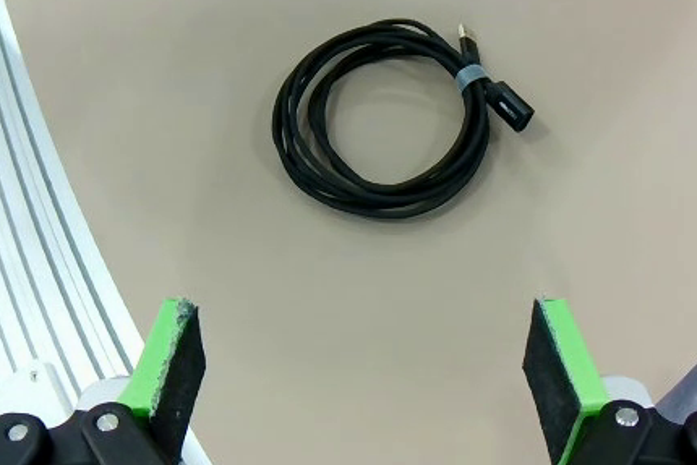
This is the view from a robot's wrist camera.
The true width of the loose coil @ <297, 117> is six inches.
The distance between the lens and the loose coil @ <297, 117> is fifteen inches.
